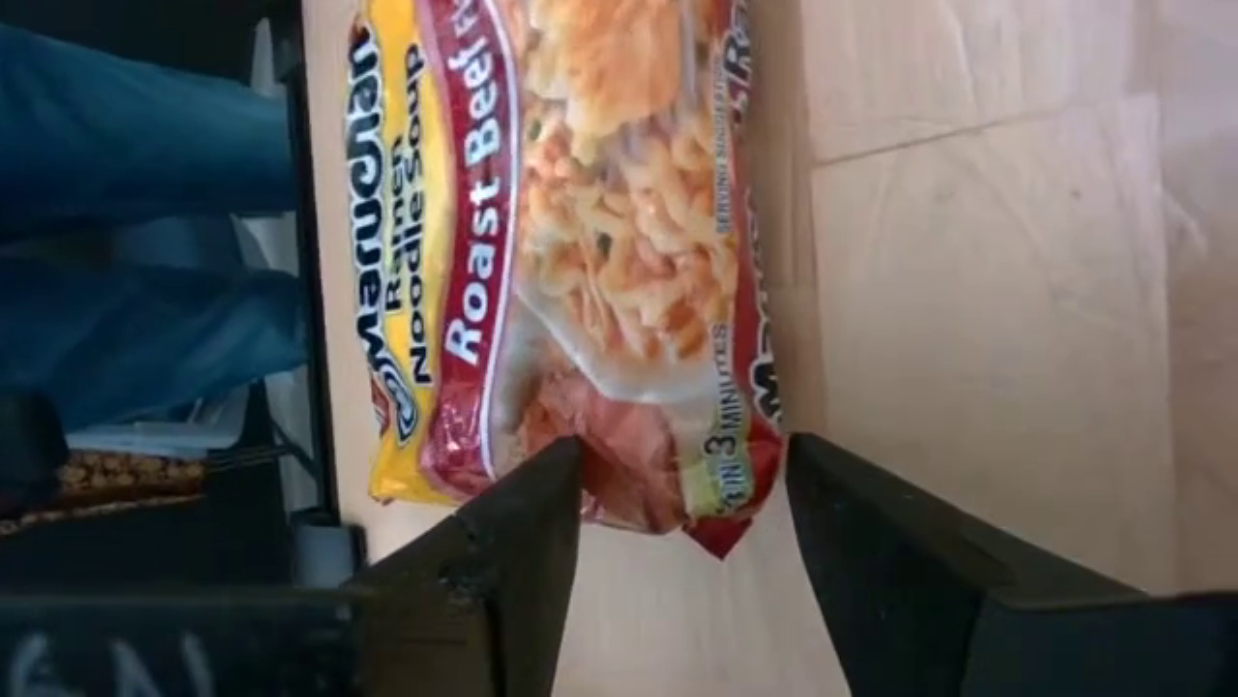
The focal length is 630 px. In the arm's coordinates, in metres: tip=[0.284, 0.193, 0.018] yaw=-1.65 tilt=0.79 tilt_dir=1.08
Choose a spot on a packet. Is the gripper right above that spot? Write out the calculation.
Packet: pixel (561, 299)
Going straight down, the gripper lands at: (681, 459)
Error right in the picture ≈ -0.011 m
Error up in the picture ≈ 0.027 m
Picture right, in the arm's axes = (cos(yaw), sin(yaw)) = (cos(-1.65), sin(-1.65)) = (-0.079, -0.997)
Picture up, in the arm's axes = (-sin(yaw), cos(yaw)) = (0.997, -0.079)
Move = error right × picture right + error up × picture up = -0.011 × (-0.079, -0.997) + 0.027 × (0.997, -0.079) = (0.028, 0.009) m
Goal = tip + move = (0.284, 0.193) + (0.028, 0.009) = (0.312, 0.202) m
Length of the move = √(0.028² + 0.009²) = 0.029 m
Lined up (within 0.02 m)? 0.029 ≥ 0.02, so no
